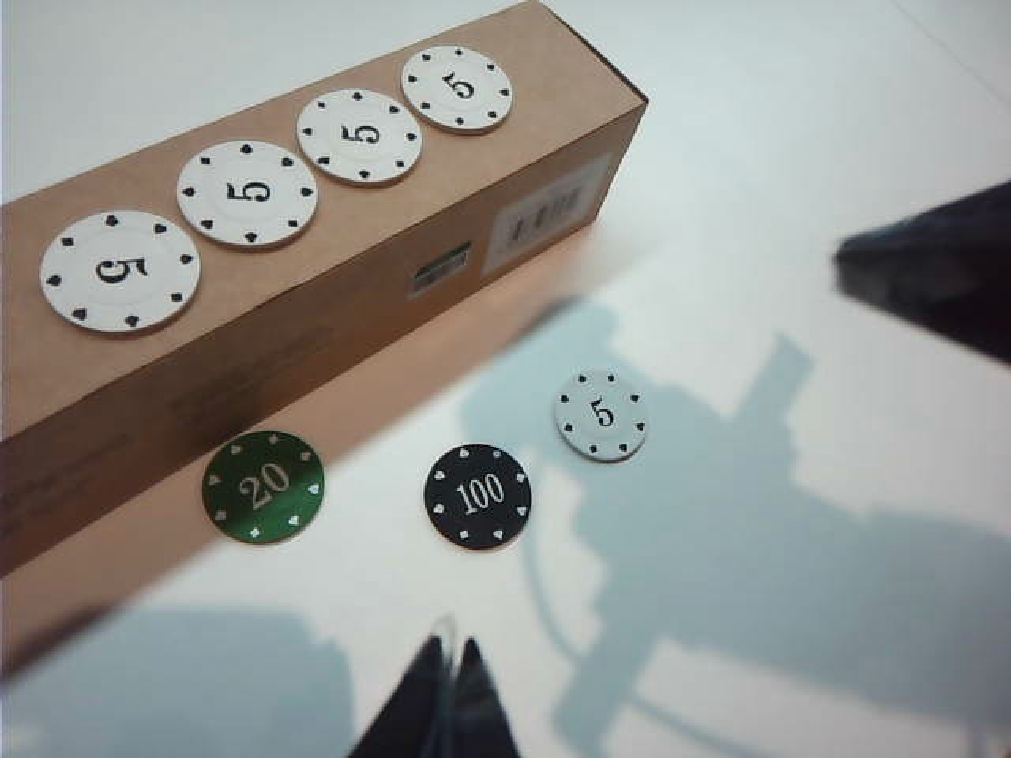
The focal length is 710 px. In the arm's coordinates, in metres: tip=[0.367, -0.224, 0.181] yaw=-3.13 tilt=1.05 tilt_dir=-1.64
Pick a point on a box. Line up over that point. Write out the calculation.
Box: at (106, 414)
Where the gripper would land: (410, 745)
Error right in the picture ~ -0.088 m
Error up in the picture ~ 0.070 m
Picture right, in the arm's axes = (cos(yaw), sin(yaw)) = (cos(-3.13), sin(-3.13)) = (-1.000, -0.012)
Picture up, in the arm's axes = (-sin(yaw), cos(yaw)) = (0.012, -1.000)
Move = error right * picture right + error up * picture up = -0.088 * (-1.000, -0.012) + 0.070 * (0.012, -1.000) = (0.089, -0.069) m
Target = tip + move = (0.367, -0.224) + (0.089, -0.069) = (0.456, -0.293) m
Length of the move = sqrt(0.089**2 + (-0.069)**2) = 0.113 m
Lined up before moving (within 0.02 m)? 0.113 >= 0.02, so no
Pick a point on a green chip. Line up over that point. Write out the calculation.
Green chip: at (264, 477)
Where the gripper would land: (410, 745)
Error right in the picture ~ -0.057 m
Error up in the picture ~ 0.078 m
Picture right, in the arm's axes = (cos(yaw), sin(yaw)) = (cos(-3.13), sin(-3.13)) = (-1.000, -0.012)
Picture up, in the arm's axes = (-sin(yaw), cos(yaw)) = (0.012, -1.000)
Move = error right * picture right + error up * picture up = -0.057 * (-1.000, -0.012) + 0.078 * (0.012, -1.000) = (0.058, -0.077) m
Target = tip + move = (0.367, -0.224) + (0.058, -0.077) = (0.425, -0.301) m
Length of the move = sqrt(0.058**2 + (-0.077)**2) = 0.096 m
Lined up before moving (within 0.02 m)? 0.096 >= 0.02, so no
